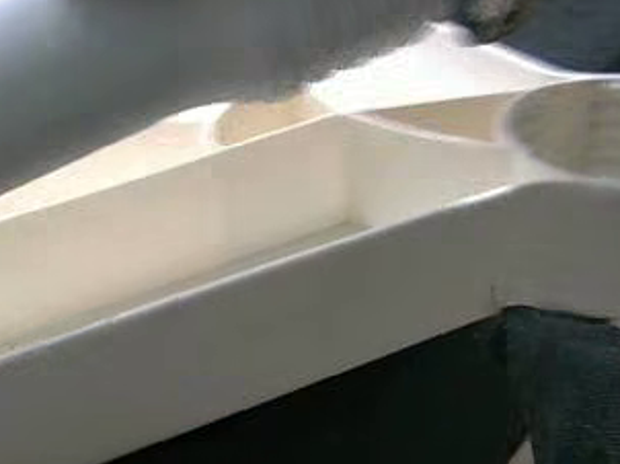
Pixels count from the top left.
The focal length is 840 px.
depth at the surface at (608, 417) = 9 cm
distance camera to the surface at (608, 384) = 9 cm
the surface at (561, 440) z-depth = 9 cm
